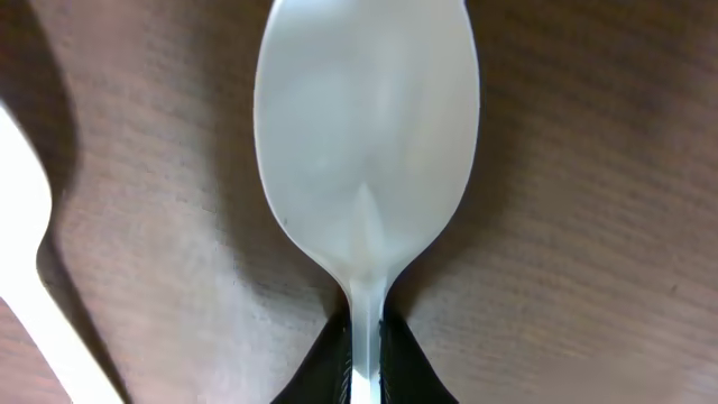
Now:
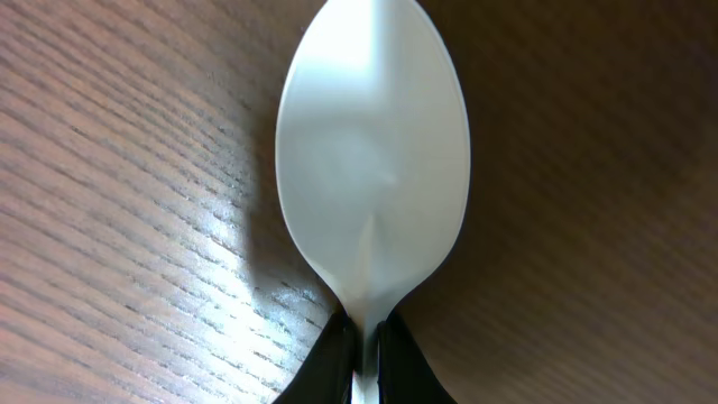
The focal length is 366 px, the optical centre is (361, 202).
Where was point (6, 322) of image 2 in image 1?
out of view
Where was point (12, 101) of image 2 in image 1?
out of view
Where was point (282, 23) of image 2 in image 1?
out of view
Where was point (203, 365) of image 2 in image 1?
out of view
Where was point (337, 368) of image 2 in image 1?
on the gripper
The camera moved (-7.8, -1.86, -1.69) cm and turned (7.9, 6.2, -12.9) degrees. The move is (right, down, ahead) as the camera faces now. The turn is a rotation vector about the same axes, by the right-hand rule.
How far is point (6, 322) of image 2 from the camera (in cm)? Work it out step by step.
Same point in image 1: out of view, so can't triangulate
Estimated depth ≈ 9.6 cm
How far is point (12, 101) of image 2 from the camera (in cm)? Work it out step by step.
Same point in image 1: out of view, so can't triangulate
Estimated depth ≈ 7.6 cm
